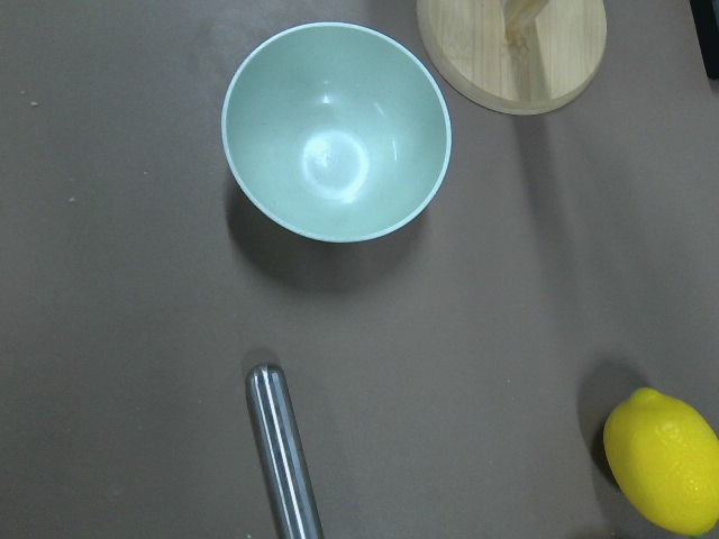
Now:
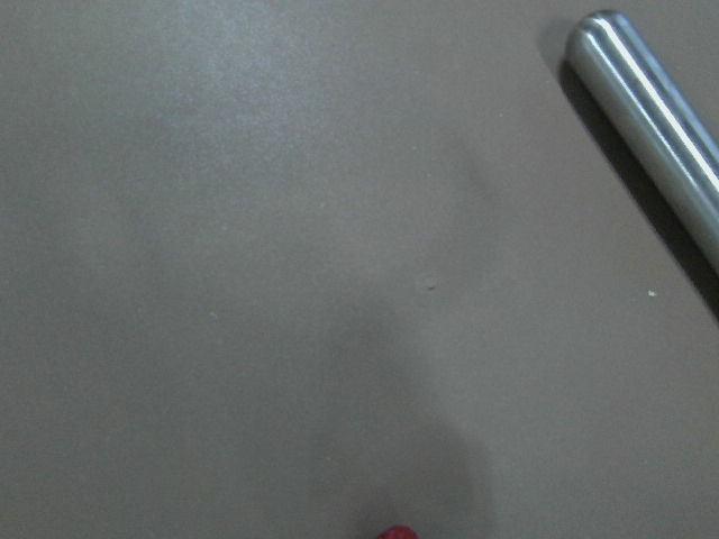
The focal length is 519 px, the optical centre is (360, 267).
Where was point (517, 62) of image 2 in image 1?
[224, 370]
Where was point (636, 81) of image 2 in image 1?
[269, 415]
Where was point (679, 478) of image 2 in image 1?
out of view
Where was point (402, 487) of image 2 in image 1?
out of view
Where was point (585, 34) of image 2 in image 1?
[255, 376]
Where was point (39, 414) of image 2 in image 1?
out of view
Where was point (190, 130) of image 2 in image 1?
[10, 365]
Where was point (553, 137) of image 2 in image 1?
[227, 423]
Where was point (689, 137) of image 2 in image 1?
[286, 458]
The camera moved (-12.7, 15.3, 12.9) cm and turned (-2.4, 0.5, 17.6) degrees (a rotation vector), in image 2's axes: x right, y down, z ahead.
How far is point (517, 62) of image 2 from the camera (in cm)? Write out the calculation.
Match in image 1: (224, 370)
Lens distortion: small
Corrected for the turn = (224, 370) rotated by (2.4, -0.5, -17.6) degrees = (254, 385)
Disparity in y = 385 - 62 = 323 px
Pixels from centre = 385 - 267 = 118 px
Depth = (focal length * move down - pixels from centre * move ahead) / disparity = (519 * 15.3 - 118 * 12.9) / 323 = (7940.7 - 1522.2) / 323 = 6418.5 / 323 = 19.9 cm
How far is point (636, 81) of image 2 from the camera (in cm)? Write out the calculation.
Match in image 1: (269, 415)
Lens distortion: small
Corrected for the turn = (269, 415) rotated by (2.4, -0.5, -17.6) degrees = (311, 413)
Disparity in y = 413 - 81 = 332 px
Pixels from centre = 413 - 267 = 146 px
Depth = (focal length * move down - pixels from centre * move ahead) / disparity = (519 * 15.3 - 146 * 12.9) / 332 = (7940.7 - 1883.4) / 332 = 6057.3 / 332 = 18.2 cm
